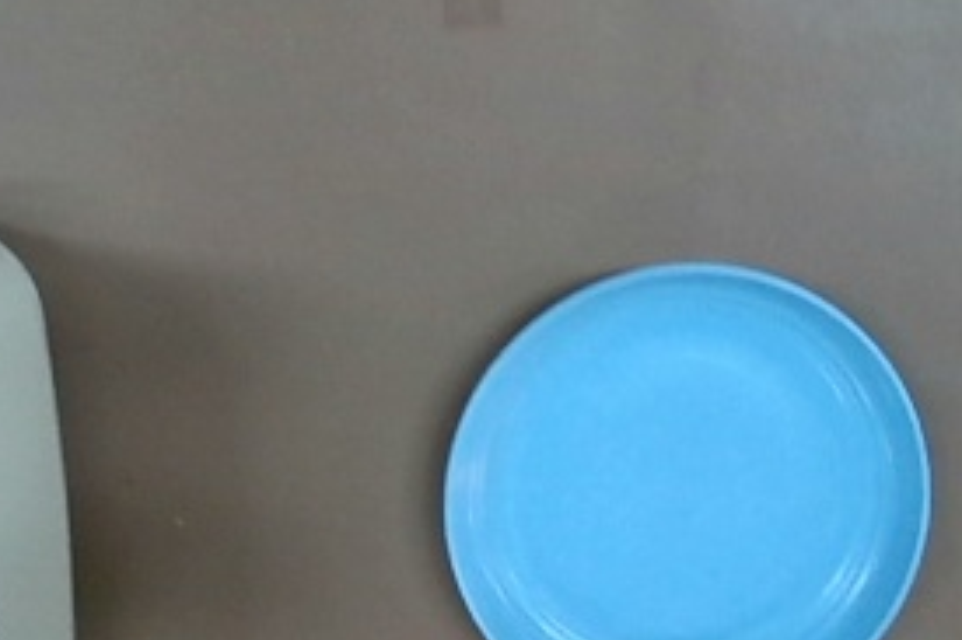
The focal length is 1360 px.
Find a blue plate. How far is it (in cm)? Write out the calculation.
Location: (690, 456)
Edges: (446, 498), (928, 498)
Size in pixels = 928 - 446 = 482 px
Physical size ≈ 19.9 cm
Depth = focal length · physical size / size in pixels = 1360 · 19.9 / 482 = 56.1 cm
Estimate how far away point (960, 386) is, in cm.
56.9
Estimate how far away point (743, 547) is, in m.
0.571
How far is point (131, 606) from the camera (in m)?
0.580
